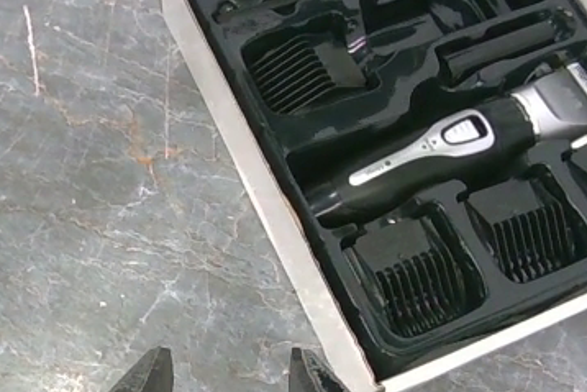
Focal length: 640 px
**From the camera's view, is the black moulded tray at column 350, row 50 to the right of my hand? Reply YES or NO.**
YES.

**Will the fingertips stop short of the black moulded tray at column 350, row 50 if the gripper is pushed forward 10 centimetres? Reply YES or NO.**
YES.

